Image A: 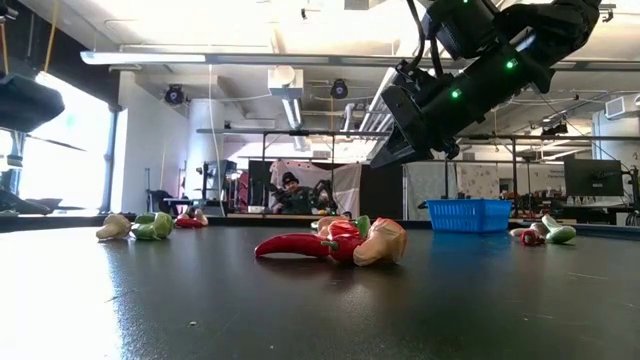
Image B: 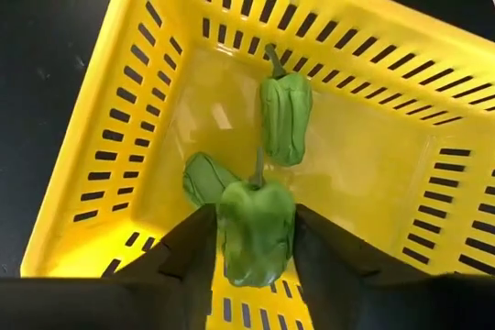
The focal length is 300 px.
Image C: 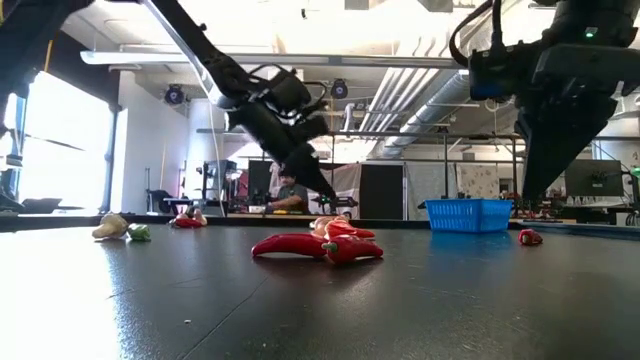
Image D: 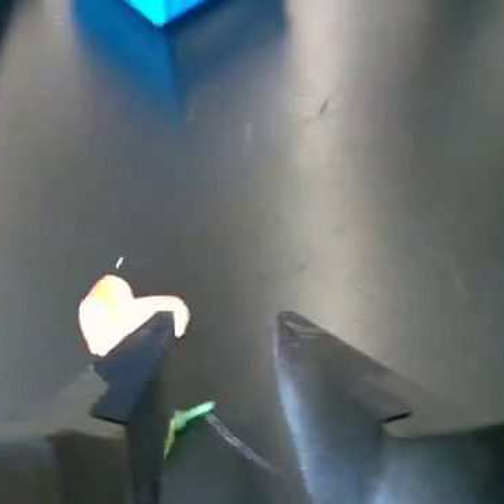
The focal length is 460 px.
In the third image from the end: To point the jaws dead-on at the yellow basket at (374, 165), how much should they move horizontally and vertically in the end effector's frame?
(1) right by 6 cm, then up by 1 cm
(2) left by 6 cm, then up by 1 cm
1
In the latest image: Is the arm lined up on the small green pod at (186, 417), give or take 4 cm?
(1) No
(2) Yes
1
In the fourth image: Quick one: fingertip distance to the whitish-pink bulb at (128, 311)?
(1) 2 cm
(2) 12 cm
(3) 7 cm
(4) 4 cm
3
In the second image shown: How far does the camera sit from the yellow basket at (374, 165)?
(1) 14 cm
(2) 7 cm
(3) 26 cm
1
